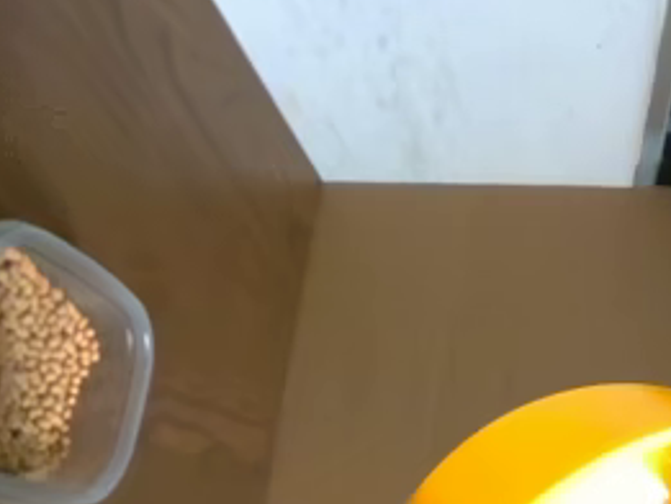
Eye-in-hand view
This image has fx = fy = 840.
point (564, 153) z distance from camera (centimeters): 84.7
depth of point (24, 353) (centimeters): 42.1
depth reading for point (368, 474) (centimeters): 83.1
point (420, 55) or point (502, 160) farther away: point (502, 160)
